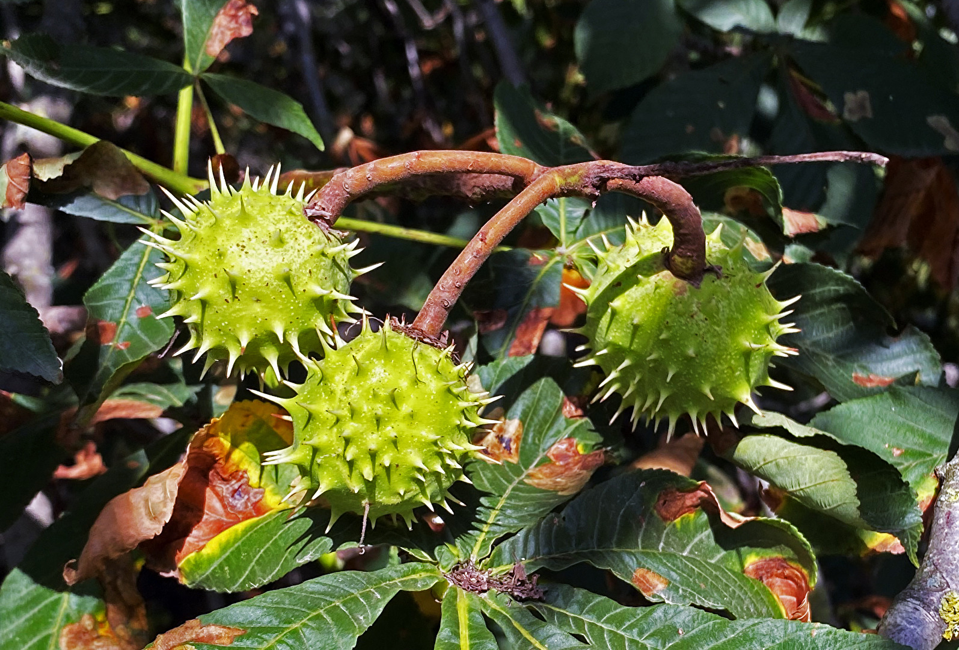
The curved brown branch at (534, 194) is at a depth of 0.30 metres.
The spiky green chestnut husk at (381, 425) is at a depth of 0.28 metres.
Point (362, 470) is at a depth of 0.28 metres.
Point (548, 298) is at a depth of 0.37 metres.
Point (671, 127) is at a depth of 0.42 metres.
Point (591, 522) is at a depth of 0.32 metres.
